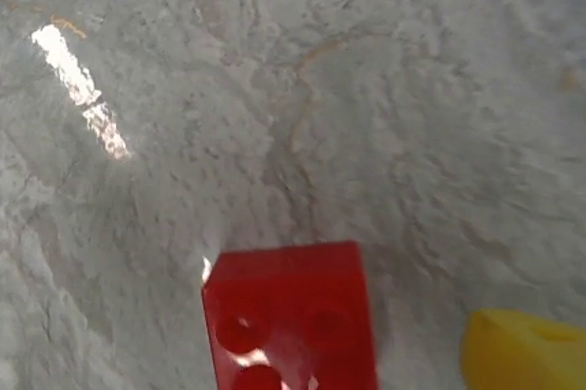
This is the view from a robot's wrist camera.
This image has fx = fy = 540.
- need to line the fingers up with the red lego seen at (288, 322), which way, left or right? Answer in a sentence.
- Relative to my fingers, the red lego seen at (288, 322) is on my right.
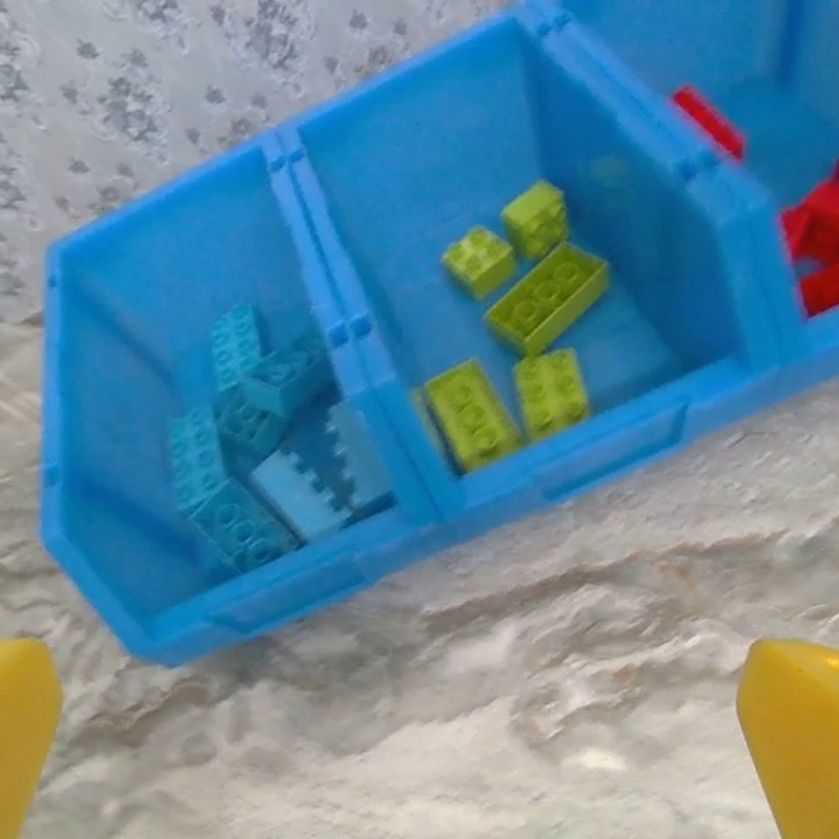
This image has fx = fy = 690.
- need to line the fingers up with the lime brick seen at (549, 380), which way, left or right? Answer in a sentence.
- Relative to my fingers, the lime brick seen at (549, 380) is on my right.
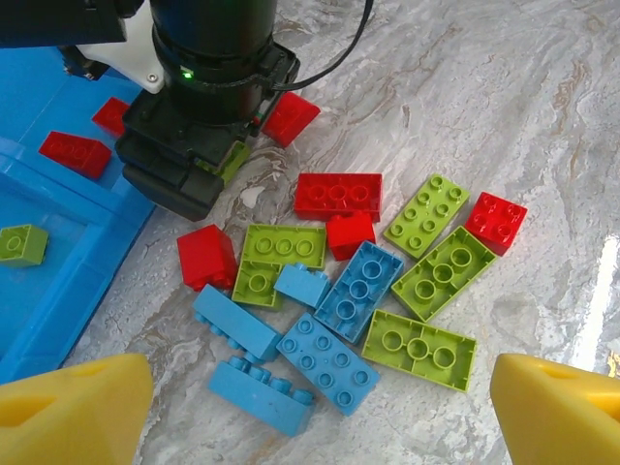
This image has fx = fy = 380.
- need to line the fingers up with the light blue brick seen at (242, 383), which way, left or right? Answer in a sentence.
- Relative to my fingers, the light blue brick seen at (242, 383) is on my left.
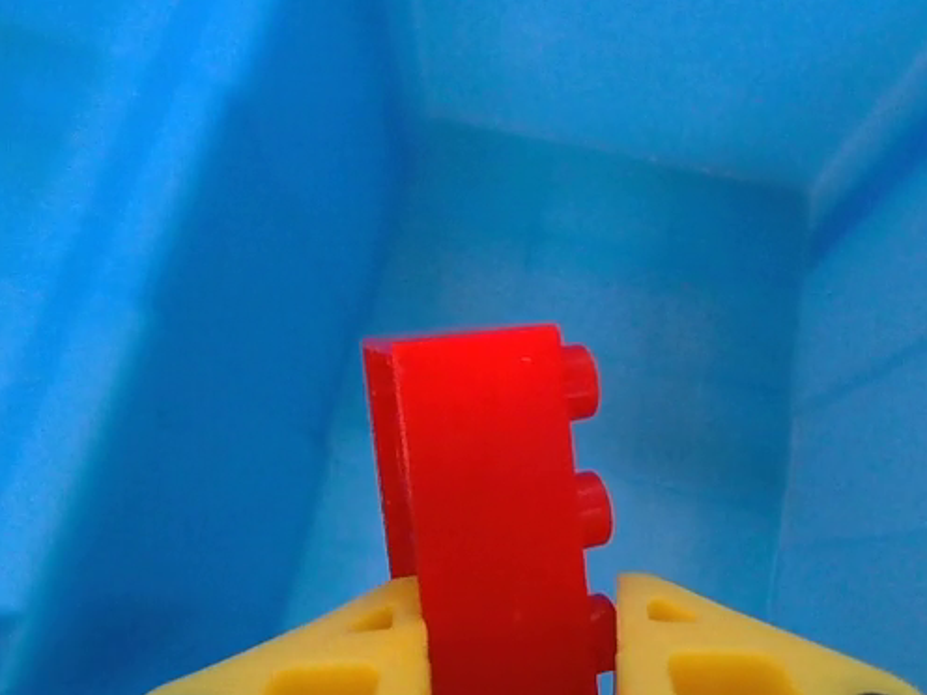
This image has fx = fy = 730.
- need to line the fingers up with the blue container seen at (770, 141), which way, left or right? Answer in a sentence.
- Relative to my fingers, the blue container seen at (770, 141) is on my right.
